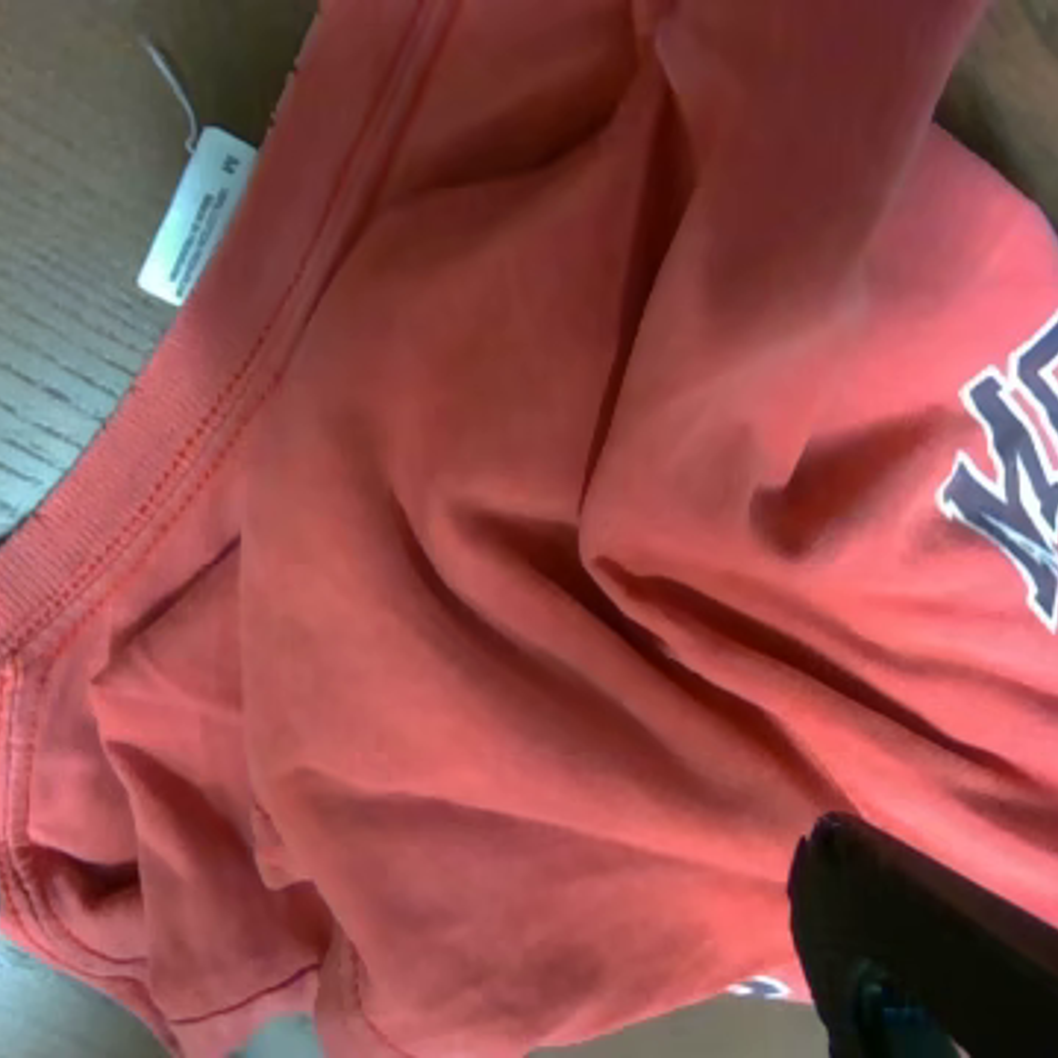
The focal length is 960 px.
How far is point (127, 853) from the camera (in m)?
0.210
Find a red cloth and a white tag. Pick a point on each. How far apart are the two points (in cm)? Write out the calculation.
Red cloth: at (653, 509), depth ~ 17.9 cm
White tag: at (216, 177), depth ~ 17.5 cm
Gap in the image plane ~ 10.1 cm
Depth gap = 17.9 - 17.5 = 0.4 cm
Distance = sqrt(gap in the image plane**2 + depth gap**2) = sqrt(10.1**2 + 0.4**2) = 10.1 cm
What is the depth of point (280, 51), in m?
0.170
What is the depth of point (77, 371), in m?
0.183
